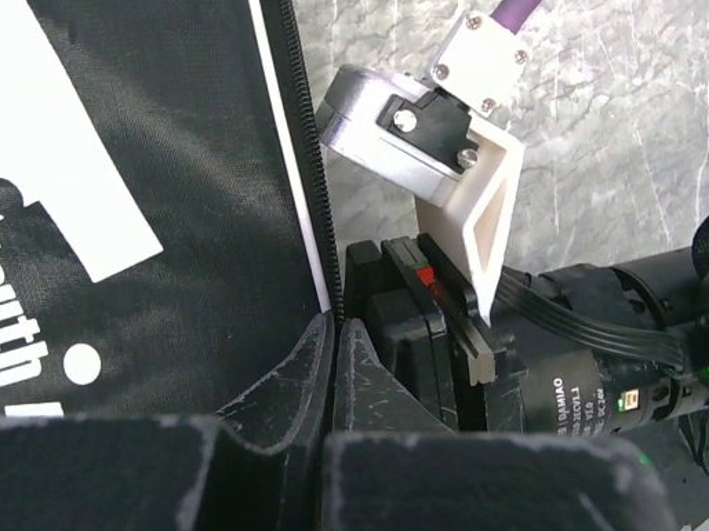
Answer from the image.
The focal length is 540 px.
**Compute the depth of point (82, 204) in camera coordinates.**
approximately 177 millimetres

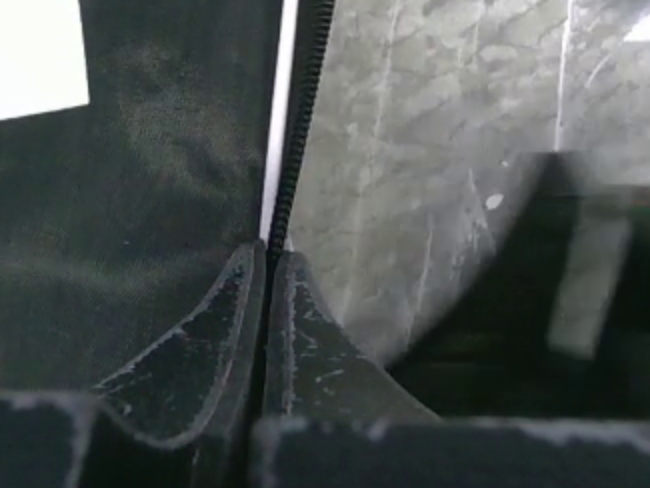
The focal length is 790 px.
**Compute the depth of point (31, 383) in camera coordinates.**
approximately 205 millimetres

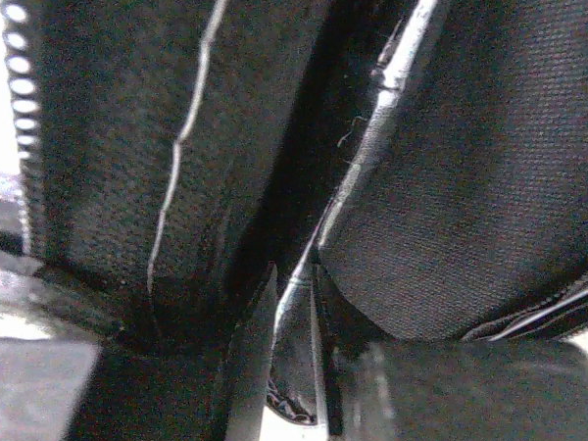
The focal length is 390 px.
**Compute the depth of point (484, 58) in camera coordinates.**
approximately 122 millimetres

